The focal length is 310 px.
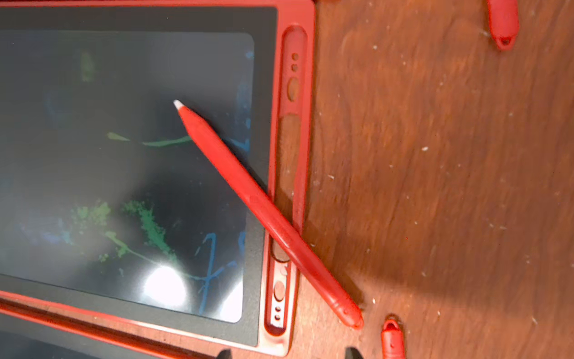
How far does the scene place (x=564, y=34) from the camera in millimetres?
104

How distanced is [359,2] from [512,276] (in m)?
0.11

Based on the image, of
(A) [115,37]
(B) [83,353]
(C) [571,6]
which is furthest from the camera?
(B) [83,353]

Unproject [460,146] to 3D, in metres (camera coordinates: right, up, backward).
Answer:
(0.065, 0.011, -0.115)

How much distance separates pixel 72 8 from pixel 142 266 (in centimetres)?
11.4

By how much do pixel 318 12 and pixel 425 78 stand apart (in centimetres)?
4.7

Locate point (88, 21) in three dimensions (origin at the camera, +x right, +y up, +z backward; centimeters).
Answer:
(-8.8, 6.5, -14.3)

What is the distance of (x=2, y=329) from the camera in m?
0.17

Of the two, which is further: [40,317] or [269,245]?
[40,317]

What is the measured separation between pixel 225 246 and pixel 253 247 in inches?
0.52

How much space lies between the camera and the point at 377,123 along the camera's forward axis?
0.396ft

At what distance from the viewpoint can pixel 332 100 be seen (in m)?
0.12

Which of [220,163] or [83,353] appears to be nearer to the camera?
[220,163]

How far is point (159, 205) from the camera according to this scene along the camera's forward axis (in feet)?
0.47

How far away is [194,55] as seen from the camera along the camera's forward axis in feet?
0.44

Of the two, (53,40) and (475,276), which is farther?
(53,40)

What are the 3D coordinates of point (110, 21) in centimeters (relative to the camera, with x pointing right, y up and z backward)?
(-7.7, 6.4, -14.0)

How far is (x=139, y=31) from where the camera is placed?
0.14m

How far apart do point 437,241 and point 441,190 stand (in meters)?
0.02

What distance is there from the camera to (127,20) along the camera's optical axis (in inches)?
5.45

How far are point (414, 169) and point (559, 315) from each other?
75 millimetres

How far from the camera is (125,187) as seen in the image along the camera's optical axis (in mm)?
147

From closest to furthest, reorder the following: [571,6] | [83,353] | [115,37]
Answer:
1. [571,6]
2. [115,37]
3. [83,353]
